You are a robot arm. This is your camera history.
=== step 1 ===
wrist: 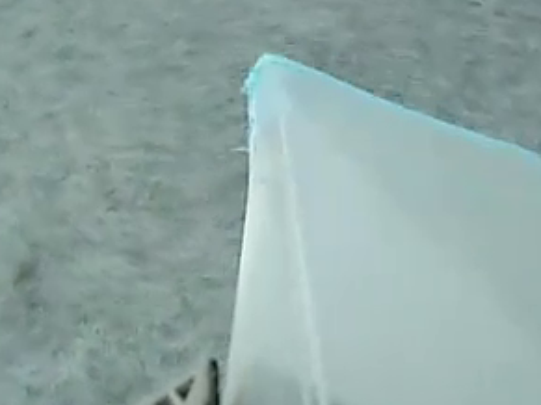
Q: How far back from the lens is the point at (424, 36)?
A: 35.2 cm.
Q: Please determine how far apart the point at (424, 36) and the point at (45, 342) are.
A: 19.6 cm.
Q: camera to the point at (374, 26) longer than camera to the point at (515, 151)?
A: Yes.
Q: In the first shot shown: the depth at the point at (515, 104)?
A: 32.7 cm.
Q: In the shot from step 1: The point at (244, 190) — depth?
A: 30.7 cm.
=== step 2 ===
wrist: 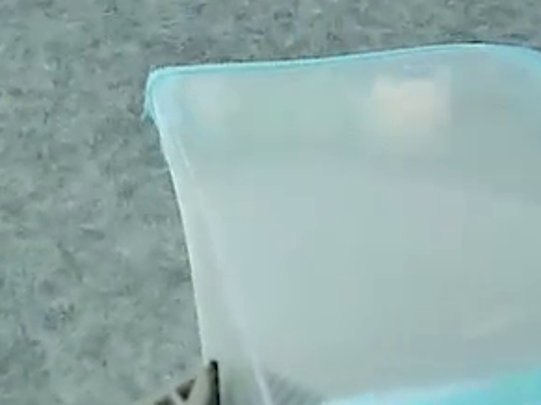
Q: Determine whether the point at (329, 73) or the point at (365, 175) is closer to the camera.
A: The point at (365, 175).
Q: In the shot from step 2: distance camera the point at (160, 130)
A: 27.8 cm.
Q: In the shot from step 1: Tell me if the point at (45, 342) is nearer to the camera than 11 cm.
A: No.
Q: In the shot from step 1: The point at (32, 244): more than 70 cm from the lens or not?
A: No.
